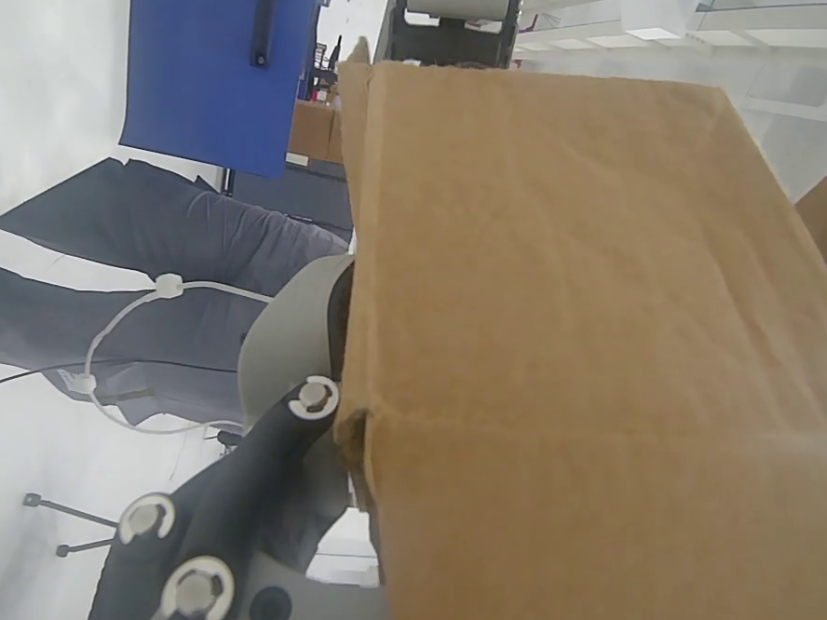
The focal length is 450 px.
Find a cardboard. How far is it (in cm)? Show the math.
Pixel: (316, 136)
Edge pixels: (314, 158), (324, 103)
Size in the image = sqrt((324 - 314)^2 + (158 - 103)^2) = 56 px
True size ≈ 8.9 cm
Depth = focal length * true size / size in the image = 450 * 8.9 / 56 = 71.5 cm
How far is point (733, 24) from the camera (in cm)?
516.4
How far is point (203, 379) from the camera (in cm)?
78.2
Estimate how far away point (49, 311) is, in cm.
75.0
